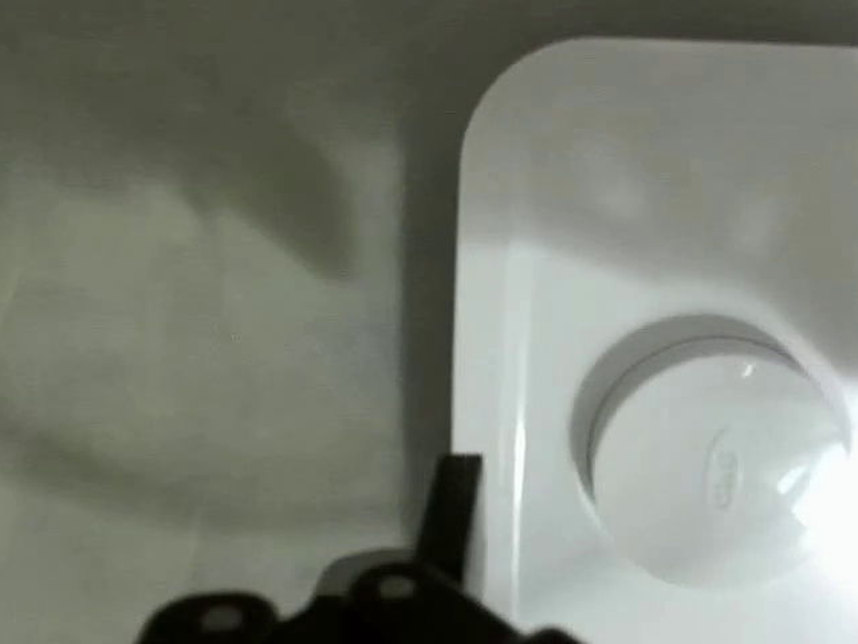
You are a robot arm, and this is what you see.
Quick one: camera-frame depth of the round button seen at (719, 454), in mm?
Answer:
225
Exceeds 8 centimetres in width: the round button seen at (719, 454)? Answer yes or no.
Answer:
No
